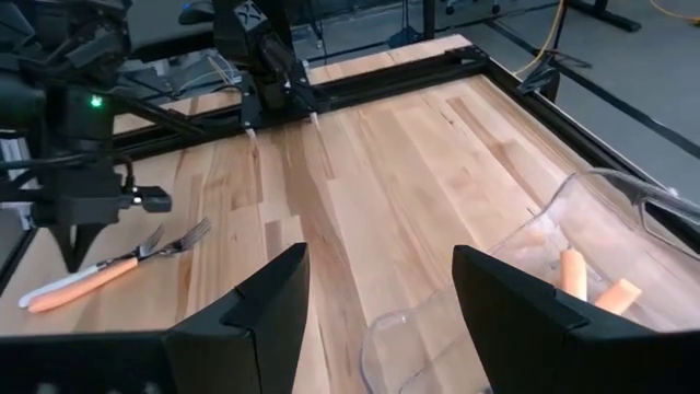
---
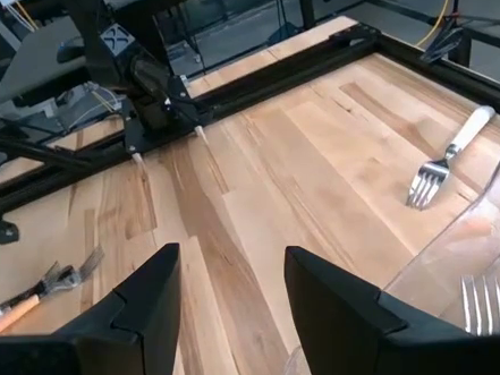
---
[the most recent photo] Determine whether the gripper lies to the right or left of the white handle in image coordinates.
left
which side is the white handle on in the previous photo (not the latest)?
left
